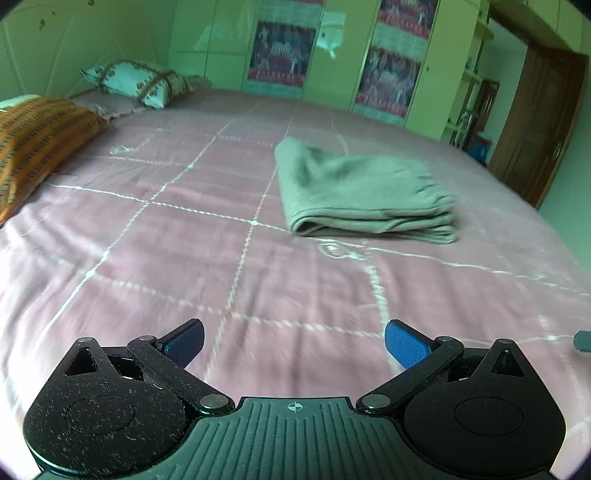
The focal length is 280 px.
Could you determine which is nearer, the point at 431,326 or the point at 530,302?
the point at 431,326

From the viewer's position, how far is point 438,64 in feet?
4.503

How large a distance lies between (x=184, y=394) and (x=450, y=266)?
483mm

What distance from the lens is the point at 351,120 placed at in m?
1.147

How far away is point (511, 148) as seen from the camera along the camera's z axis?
2021 mm

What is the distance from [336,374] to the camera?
9.98 inches

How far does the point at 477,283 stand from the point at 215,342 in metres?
0.436

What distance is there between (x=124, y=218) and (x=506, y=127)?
130.28 inches

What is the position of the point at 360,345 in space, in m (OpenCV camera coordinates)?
(0.070, 0.096, 0.285)

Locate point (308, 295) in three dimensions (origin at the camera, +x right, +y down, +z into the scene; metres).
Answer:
(0.015, 0.045, 0.324)

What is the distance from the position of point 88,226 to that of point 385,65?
1870 mm

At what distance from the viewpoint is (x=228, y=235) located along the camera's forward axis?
1.233 ft

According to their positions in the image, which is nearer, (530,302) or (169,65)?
(530,302)

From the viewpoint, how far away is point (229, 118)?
0.820 m

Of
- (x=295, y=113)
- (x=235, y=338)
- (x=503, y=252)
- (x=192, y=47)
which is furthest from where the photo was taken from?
(x=192, y=47)

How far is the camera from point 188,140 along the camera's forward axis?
62.2 centimetres

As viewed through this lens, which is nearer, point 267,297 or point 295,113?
point 267,297

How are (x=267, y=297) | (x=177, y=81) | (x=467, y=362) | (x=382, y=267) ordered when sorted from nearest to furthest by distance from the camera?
1. (x=467, y=362)
2. (x=267, y=297)
3. (x=382, y=267)
4. (x=177, y=81)

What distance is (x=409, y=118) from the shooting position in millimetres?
1674

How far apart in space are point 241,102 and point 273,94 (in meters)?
0.708

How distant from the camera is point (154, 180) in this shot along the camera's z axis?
461 mm

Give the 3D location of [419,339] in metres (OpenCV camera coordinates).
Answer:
(0.052, 0.035, 0.104)

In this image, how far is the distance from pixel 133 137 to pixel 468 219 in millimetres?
908
